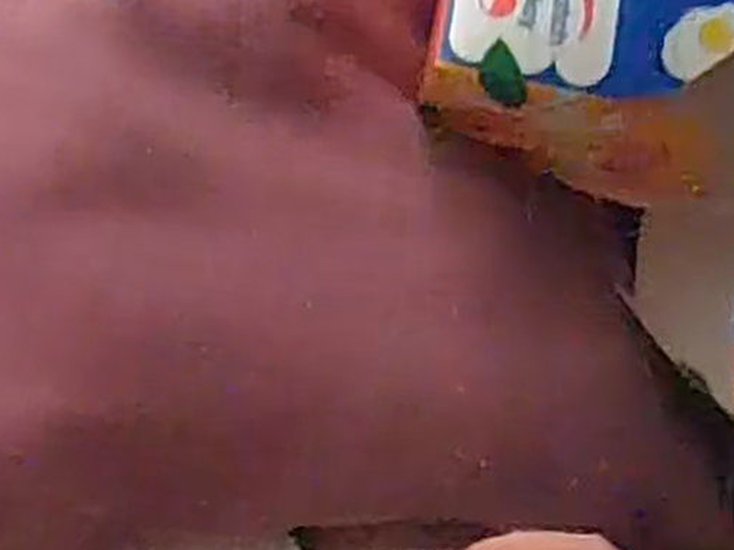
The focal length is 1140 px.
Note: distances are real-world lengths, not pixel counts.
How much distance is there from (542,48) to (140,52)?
15.7 centimetres

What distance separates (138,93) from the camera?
0.443 metres

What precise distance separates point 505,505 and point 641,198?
5.45 inches

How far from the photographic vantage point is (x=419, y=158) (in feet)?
1.580

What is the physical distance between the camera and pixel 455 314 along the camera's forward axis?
485 millimetres

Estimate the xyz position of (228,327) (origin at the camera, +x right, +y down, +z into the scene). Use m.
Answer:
(-0.057, 0.021, 0.460)

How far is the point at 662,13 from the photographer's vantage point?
16.66 inches

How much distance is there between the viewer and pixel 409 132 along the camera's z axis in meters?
0.479

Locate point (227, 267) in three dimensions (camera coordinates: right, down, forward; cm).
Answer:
(-5.7, -0.3, 45.9)

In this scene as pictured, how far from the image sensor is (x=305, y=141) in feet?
1.539

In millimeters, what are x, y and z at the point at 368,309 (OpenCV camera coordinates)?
(-1, 14, 478)

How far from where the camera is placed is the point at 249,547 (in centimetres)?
46.0

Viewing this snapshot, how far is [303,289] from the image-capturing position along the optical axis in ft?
1.544

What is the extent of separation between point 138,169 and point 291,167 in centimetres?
6.4

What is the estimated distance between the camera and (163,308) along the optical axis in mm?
449

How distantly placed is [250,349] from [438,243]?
91mm
